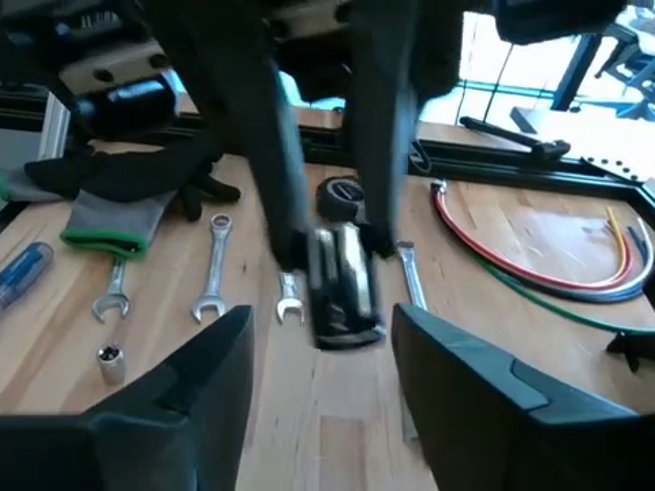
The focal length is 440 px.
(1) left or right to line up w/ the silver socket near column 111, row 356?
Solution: From what I can see, left.
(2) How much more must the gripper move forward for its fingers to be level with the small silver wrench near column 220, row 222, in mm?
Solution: 353mm along the approach axis.
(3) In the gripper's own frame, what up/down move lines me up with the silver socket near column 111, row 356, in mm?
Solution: The gripper should go 124mm down.
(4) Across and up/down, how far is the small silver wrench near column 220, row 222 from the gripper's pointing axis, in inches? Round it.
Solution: The gripper should go 3in left and 3in down.
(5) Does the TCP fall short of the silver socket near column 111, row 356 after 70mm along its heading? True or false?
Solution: True
